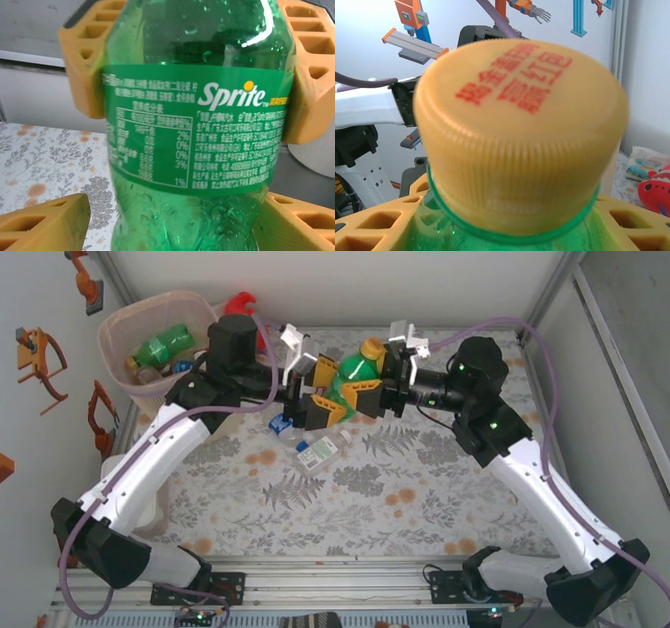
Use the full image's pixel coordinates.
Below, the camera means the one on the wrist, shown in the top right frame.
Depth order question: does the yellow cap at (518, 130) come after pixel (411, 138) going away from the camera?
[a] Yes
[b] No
[b] No
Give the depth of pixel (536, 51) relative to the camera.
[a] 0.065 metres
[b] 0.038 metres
[a] 0.065 metres
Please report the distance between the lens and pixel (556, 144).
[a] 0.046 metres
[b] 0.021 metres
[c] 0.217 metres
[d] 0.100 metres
[a] 0.046 metres
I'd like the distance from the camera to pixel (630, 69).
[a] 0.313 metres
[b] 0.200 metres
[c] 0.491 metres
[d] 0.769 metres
[d] 0.769 metres
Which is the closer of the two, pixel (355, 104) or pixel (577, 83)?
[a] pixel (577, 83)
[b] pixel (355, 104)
[a] pixel (577, 83)
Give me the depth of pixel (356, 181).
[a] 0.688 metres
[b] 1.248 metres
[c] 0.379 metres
[c] 0.379 metres
